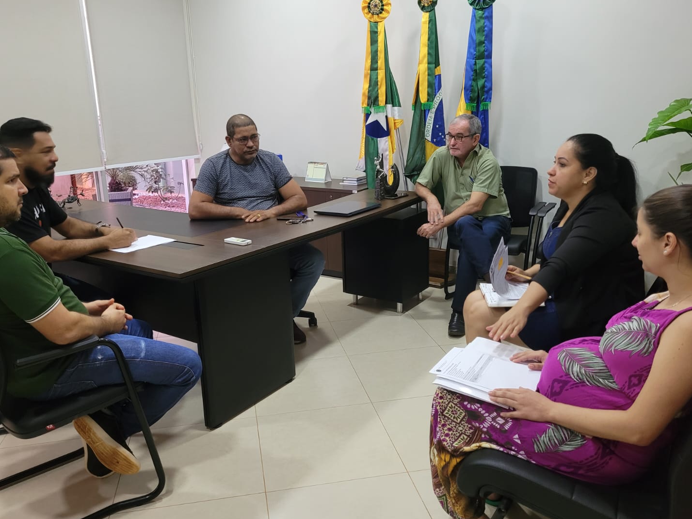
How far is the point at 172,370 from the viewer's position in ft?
6.02

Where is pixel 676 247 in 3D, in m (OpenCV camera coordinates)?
(0.72, -0.03, 1.18)

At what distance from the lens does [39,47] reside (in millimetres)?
4034

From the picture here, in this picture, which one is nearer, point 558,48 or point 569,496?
point 569,496

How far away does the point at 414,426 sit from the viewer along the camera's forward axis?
2243mm

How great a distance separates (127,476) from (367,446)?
92 cm

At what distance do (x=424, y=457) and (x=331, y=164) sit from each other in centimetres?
303

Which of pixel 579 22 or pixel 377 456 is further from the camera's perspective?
pixel 579 22

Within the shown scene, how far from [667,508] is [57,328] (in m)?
1.57

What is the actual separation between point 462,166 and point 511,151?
56 cm

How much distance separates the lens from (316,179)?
171 inches

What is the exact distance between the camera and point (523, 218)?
362cm

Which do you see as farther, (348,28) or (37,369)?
(348,28)

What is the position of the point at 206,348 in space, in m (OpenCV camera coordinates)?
(-0.56, 0.35, 2.12)

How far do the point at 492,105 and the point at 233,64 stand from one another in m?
2.53

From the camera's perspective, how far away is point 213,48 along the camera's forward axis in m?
5.04

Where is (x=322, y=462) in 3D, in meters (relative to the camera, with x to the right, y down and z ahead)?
(-0.09, 0.77, 2.02)

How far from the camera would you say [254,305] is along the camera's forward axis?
91.5 inches

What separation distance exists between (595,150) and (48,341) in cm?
192

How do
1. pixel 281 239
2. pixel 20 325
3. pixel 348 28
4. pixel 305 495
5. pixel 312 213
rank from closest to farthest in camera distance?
pixel 20 325
pixel 305 495
pixel 281 239
pixel 312 213
pixel 348 28

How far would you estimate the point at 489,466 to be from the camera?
1.25 m

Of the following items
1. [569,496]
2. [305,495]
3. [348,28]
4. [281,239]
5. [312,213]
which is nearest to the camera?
[569,496]

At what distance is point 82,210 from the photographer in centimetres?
331
